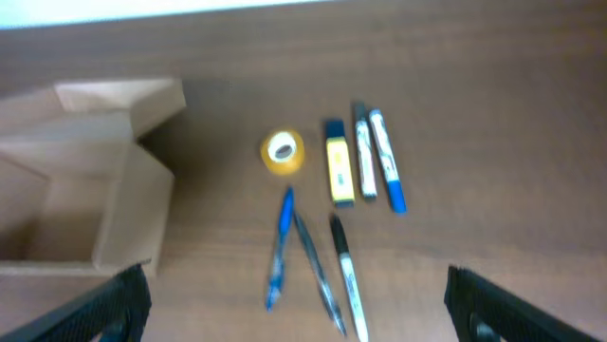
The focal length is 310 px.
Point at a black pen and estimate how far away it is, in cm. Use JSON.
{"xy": [338, 233], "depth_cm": 35.5}
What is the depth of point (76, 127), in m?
0.386
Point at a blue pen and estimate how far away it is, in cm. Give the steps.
Position in the image: (275, 288)
Edge pixels: (272, 308), (290, 187)
Size in pixels = √((290 − 272)² + (308 − 187)²) = 122 px
Actual size ≈ 14.0 cm
Distance = focal length × actual size ÷ size in pixels = 310 × 14.0 ÷ 122 = 35.6 cm
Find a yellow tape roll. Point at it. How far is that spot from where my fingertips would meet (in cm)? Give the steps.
Where the fingertips would meet: at (300, 283), depth ≈ 9.5 cm
Yellow tape roll: at (283, 153), depth ≈ 39.5 cm
Ahead = object depth − fingertip depth = 39.5 − 9.5 = 30.0 cm
Right of the fingertips ≈ -2.2 cm
Down from the fingertips ≈ -5.6 cm
Straight-line distance = √(ahead² + right² + down²) = √(30.0² + (-2.2)² + (-5.6)²) = 30.6 cm
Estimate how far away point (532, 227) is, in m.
0.345
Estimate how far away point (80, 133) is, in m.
0.379
